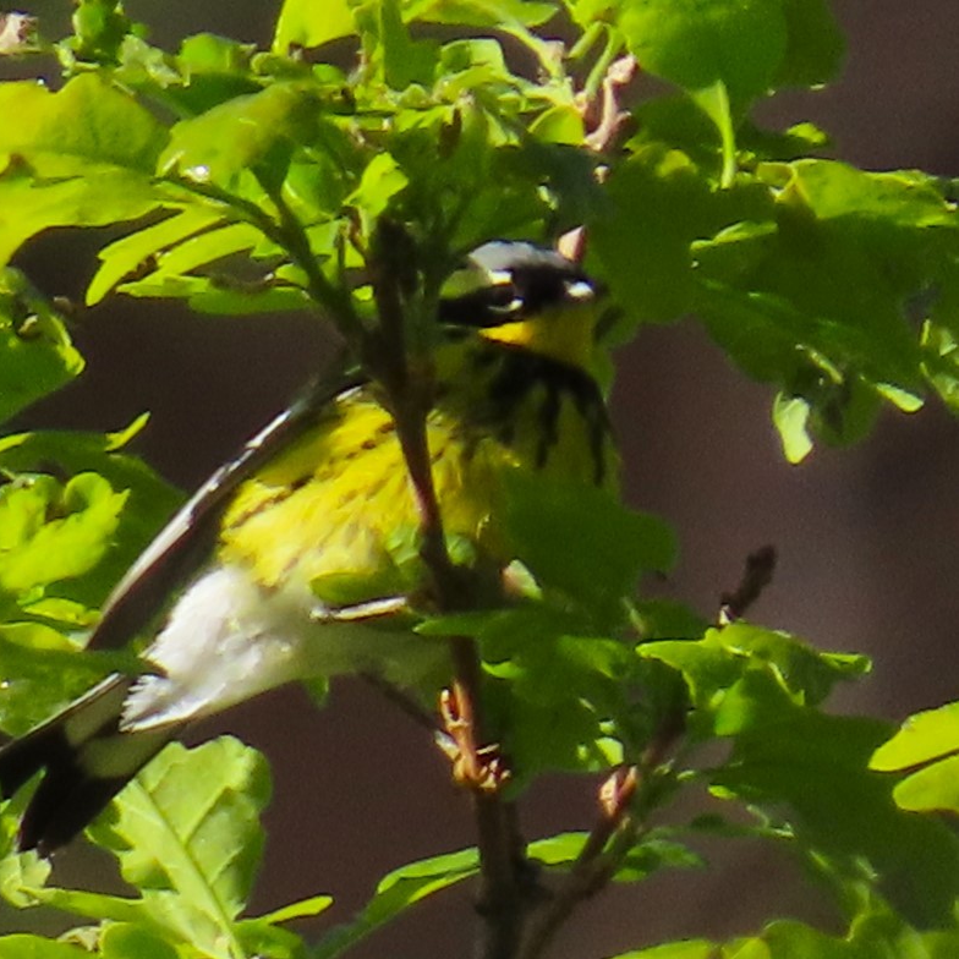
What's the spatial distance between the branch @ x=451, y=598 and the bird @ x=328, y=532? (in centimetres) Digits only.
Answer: 10.7
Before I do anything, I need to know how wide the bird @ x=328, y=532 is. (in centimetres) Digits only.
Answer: 4.9
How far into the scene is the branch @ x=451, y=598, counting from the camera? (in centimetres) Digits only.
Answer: 40.3
